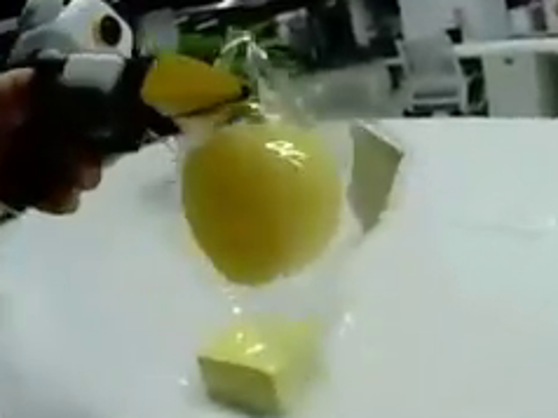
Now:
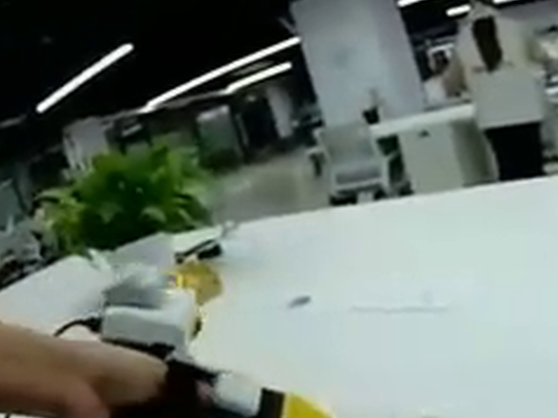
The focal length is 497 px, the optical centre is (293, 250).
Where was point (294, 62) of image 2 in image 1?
out of view
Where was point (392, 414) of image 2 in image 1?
[479, 335]
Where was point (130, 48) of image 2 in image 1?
out of view
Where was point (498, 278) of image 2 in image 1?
out of view
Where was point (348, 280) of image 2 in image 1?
[433, 192]
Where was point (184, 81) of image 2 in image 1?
out of view
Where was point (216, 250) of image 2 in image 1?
hidden
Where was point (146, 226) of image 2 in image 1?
hidden
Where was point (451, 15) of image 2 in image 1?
out of view
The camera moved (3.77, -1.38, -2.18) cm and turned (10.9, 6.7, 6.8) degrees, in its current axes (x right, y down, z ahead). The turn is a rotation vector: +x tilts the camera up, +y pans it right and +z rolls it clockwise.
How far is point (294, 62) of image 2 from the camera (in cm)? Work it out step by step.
In image 1: out of view, so can't triangulate
Estimated depth ≈ 597.3 cm
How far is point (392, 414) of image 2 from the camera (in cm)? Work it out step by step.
In image 1: (479, 335)
Lens distortion: too large to triangulate
Estimated depth ≈ 43.1 cm
